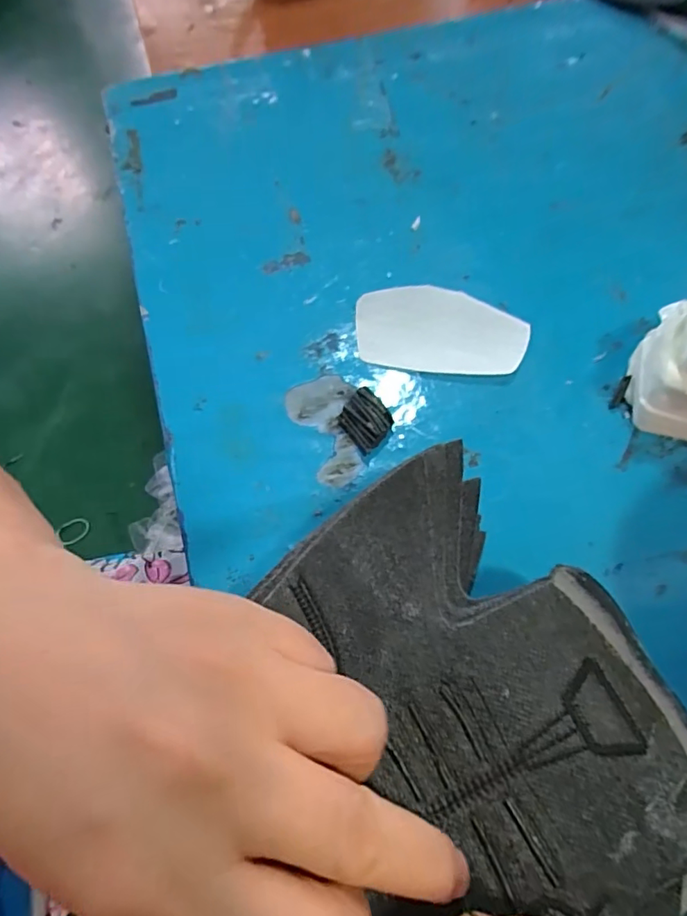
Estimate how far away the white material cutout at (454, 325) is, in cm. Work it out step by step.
Endpoints: (355, 324), (530, 337)
Physical span ≈ 9.7 cm
Apparent span = sqrt((530 - 355)^2 + (337 - 324)^2) = 175 px
Focal length ≈ 540 px
Distance from the camera = focal length * physical span / apparent span = 540 * 9.7 / 175 = 29.9 cm
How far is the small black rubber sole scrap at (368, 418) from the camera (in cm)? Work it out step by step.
Endpoints: (347, 399), (385, 441)
Physical span ≈ 2.9 cm
Apparent span = sqrt((385 - 347)^2 + (441 - 399)^2) = 57 px
Distance from the camera = focal length * physical span / apparent span = 540 * 2.9 / 57 = 27.5 cm
